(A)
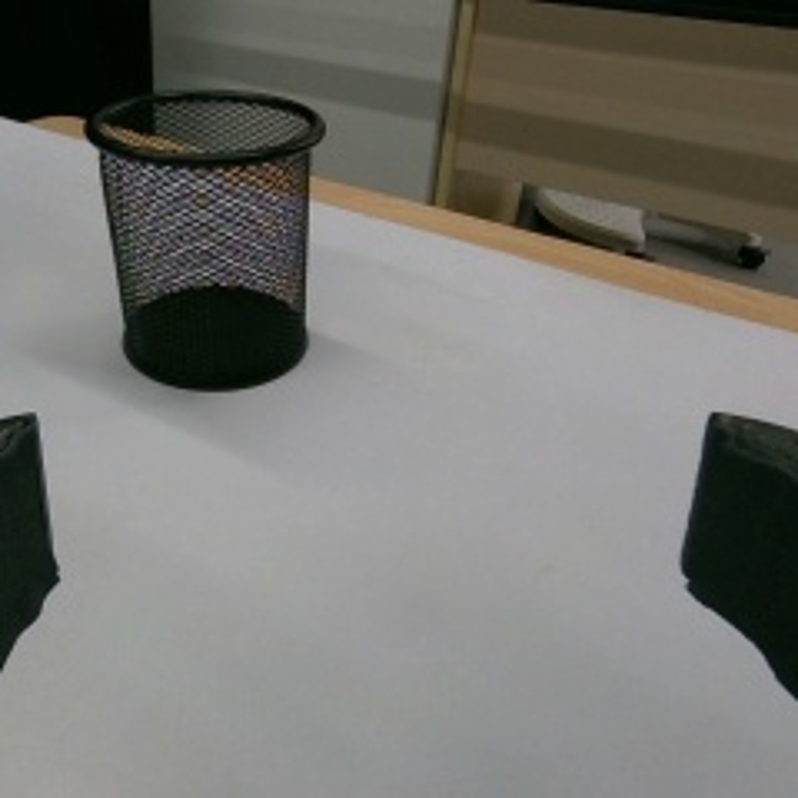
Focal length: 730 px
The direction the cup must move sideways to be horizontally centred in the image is right.
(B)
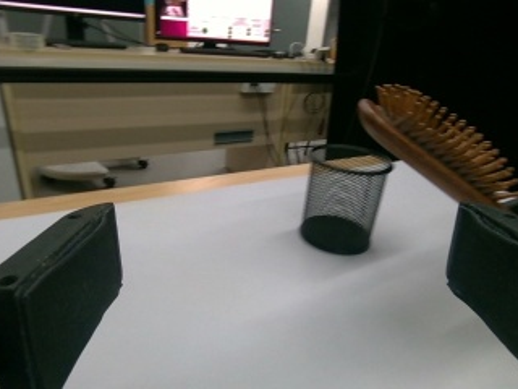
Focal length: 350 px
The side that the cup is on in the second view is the right.
